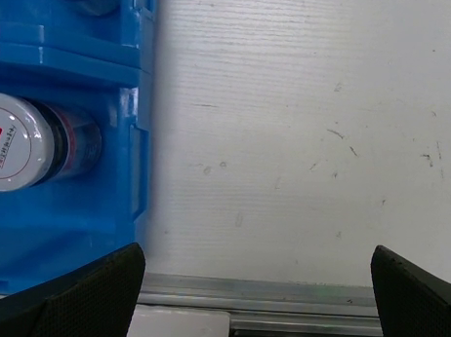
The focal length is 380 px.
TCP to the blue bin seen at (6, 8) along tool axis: 0.23 m
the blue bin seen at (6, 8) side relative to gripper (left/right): left
